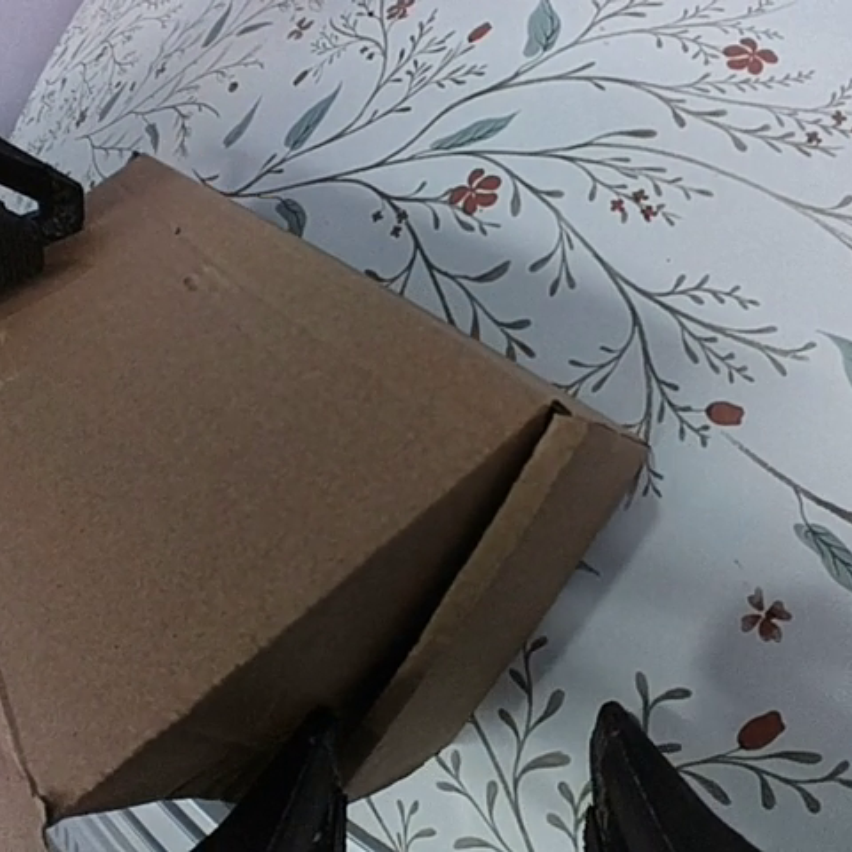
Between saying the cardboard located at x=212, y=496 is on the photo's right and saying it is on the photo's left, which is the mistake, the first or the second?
The first
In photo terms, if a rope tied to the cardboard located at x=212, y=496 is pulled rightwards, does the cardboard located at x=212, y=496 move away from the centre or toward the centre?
Toward the centre
